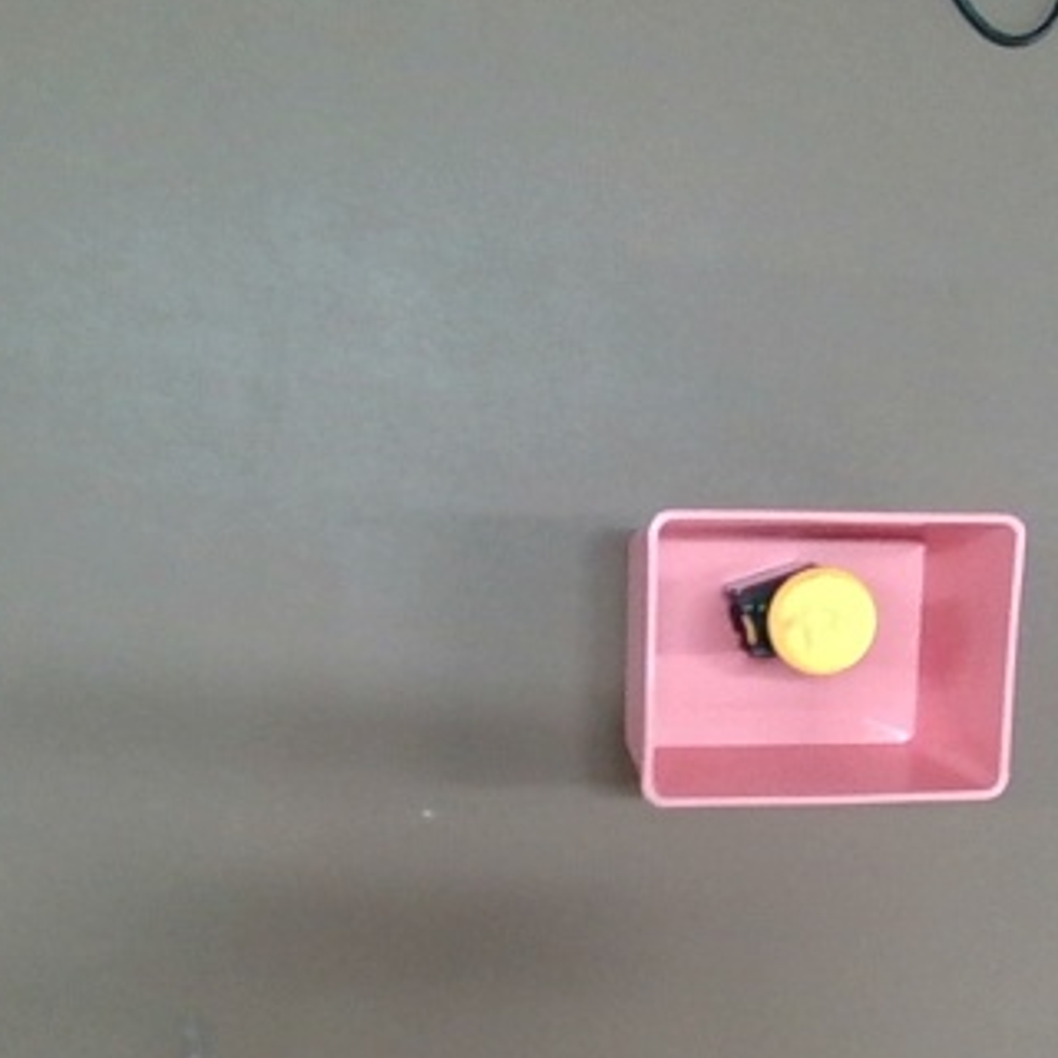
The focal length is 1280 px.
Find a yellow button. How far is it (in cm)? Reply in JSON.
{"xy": [824, 619], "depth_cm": 45.9}
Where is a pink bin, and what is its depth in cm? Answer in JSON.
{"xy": [722, 725], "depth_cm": 54.6}
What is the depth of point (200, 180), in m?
0.483
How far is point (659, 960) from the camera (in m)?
0.564
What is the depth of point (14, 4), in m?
0.464
